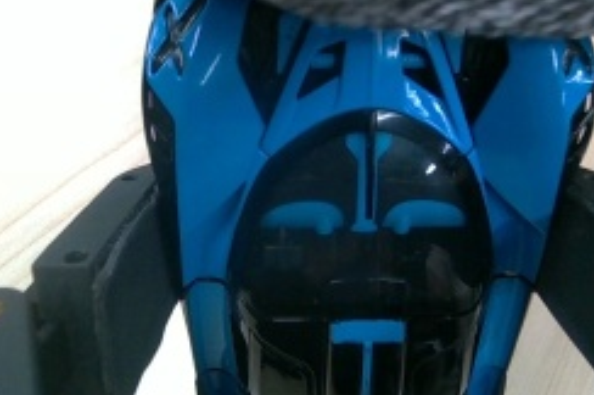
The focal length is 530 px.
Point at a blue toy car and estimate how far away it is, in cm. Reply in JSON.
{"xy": [366, 149], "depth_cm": 7.3}
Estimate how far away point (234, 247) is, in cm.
8.0
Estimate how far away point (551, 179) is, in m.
0.076
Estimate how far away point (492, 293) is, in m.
0.083
